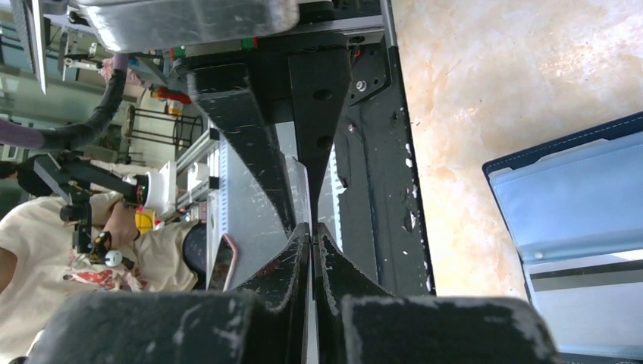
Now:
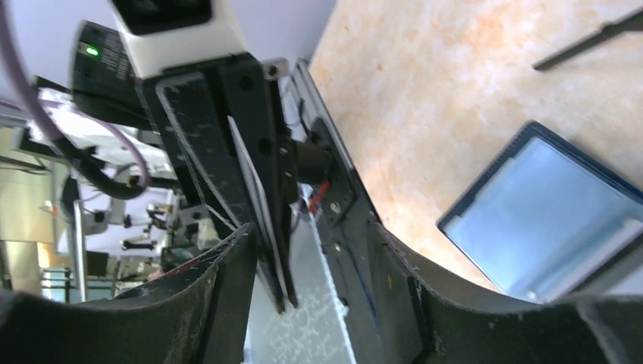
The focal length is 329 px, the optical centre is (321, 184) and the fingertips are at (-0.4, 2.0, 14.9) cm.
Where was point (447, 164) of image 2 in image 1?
[514, 97]
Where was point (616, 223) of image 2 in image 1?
out of view
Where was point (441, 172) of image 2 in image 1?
[503, 102]
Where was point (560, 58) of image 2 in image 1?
out of view
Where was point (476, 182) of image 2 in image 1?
[549, 144]
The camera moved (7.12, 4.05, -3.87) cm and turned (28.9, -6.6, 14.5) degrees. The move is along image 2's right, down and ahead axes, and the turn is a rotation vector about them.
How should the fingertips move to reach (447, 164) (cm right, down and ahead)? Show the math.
In image 1: (514, 97)
Lens distortion: small
Corrected for the turn = (514, 97) rotated by (-28.9, 6.6, -14.5) degrees = (551, 212)
Parallax in x = 551 - 447 = 104 px
Pixels from centre = 551 - 321 = 230 px
Depth = (focal length · move right - pixels from centre · move ahead) / parallax = (329 · 7.12 - 230 · (-3.87)) / 104 = (2342.48 - (-890.1)) / 104 = 3232.58 / 104 = 31.1 cm
Right of the camera = (x - centre x) · depth / focal length = (447 - 321) · 31.1 / 329 = 11.9 cm
Down from the camera = (y - centre y) · depth / focal length = (164 - 184) · 31.1 / 329 = -1.9 cm
Offset = (right, down, depth) - fingertips = (11.9, -1.9, 31.1) - (-0.4, 2.0, 14.9) = (12.3, -3.9, 16.2) cm
Between the fingers? no
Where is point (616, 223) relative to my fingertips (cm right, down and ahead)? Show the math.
In image 1: out of view, so can't triangulate
Depth by eye ≈ 18.0 cm
Right of the camera ≈ 16.4 cm
Down from the camera ≈ 2.2 cm
Offset = (right, down, depth) - fingertips = (16.4, 2.2, 18.0) - (-0.4, 2.0, 14.9) = (16.8, 0.2, 3.1) cm
Between the fingers? no
